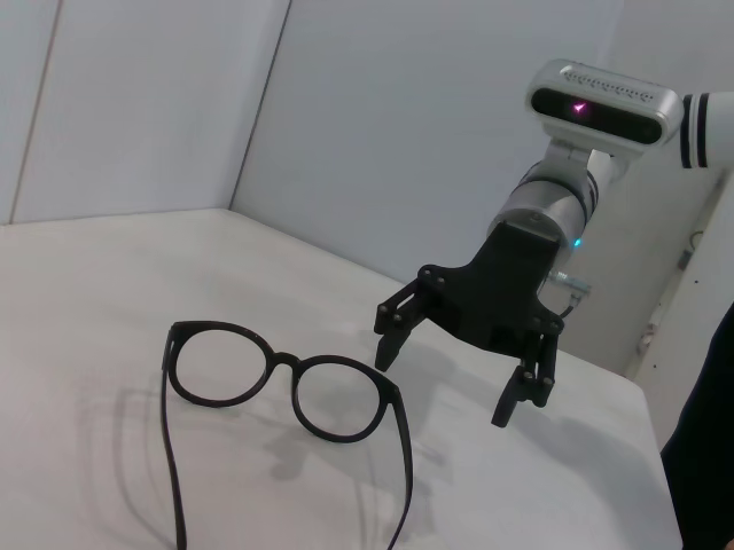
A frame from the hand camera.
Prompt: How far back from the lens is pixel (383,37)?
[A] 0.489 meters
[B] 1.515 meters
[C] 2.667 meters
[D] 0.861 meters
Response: [D] 0.861 meters

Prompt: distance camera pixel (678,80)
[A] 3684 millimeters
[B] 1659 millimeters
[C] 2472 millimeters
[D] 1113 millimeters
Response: [B] 1659 millimeters

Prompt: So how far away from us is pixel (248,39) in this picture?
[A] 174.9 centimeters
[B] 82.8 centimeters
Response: [B] 82.8 centimeters

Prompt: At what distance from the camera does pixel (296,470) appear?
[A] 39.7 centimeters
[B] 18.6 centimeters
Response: [A] 39.7 centimeters

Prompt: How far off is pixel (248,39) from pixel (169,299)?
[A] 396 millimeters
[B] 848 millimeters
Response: [A] 396 millimeters

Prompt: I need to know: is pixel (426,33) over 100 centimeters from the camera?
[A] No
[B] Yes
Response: [A] No

